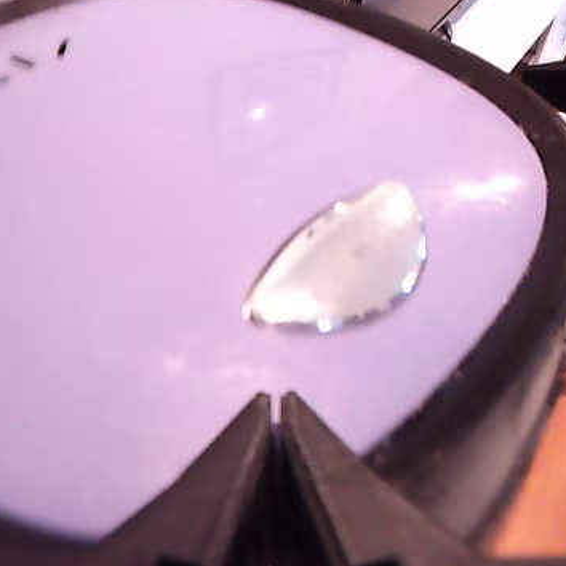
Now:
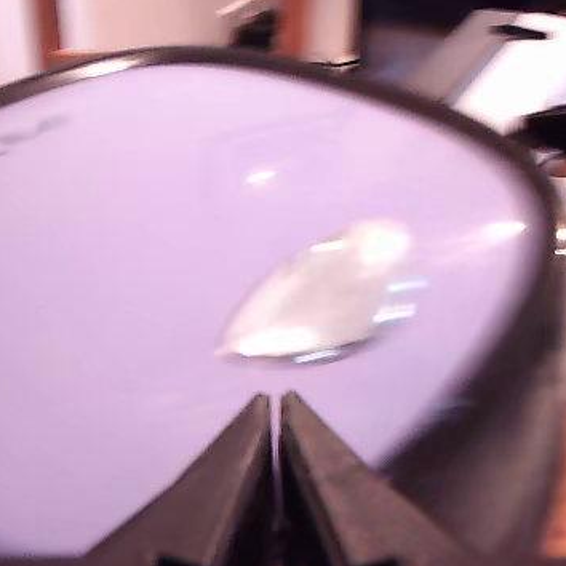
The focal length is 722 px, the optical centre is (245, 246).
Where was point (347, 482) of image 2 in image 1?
on the gripper
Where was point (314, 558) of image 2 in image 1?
on the gripper
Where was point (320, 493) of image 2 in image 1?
on the gripper
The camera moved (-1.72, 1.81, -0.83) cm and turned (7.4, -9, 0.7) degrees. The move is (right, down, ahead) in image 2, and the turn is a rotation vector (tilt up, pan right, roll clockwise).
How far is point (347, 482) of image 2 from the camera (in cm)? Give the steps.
Match in image 1: it moves with the camera, so can't triangulate
Depth by eye ≈ 9.6 cm
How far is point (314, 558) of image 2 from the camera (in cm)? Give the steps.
Match in image 1: it moves with the camera, so can't triangulate
Depth by eye ≈ 9.4 cm
